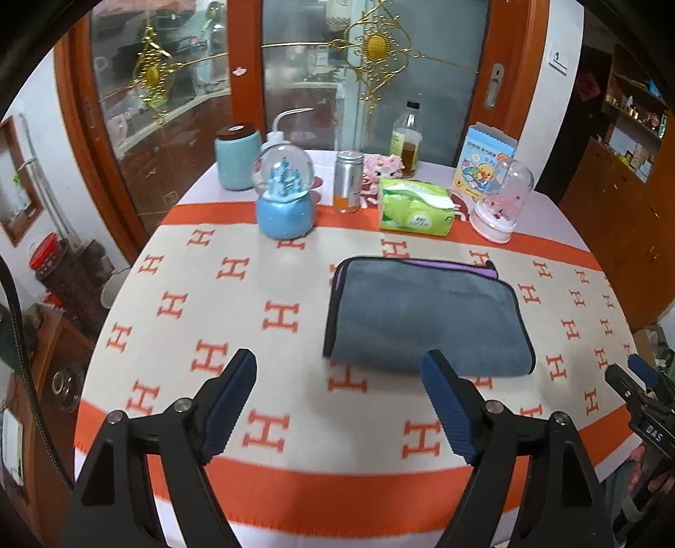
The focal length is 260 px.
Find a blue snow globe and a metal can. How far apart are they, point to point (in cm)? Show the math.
Blue snow globe: at (284, 170), depth ≈ 35.9 cm
Metal can: at (348, 175), depth ≈ 42.9 cm
Gap in the image plane ≈ 10.0 cm
Depth gap = 42.9 - 35.9 = 7.0 cm
Straight-line distance = √(gap in the image plane² + depth gap²) = √(10.0² + 7.0²) = 12.2 cm
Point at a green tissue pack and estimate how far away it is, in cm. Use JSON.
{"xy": [409, 206], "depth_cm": 41.6}
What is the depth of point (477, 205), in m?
0.471
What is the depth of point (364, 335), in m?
0.300
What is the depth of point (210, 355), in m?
0.294
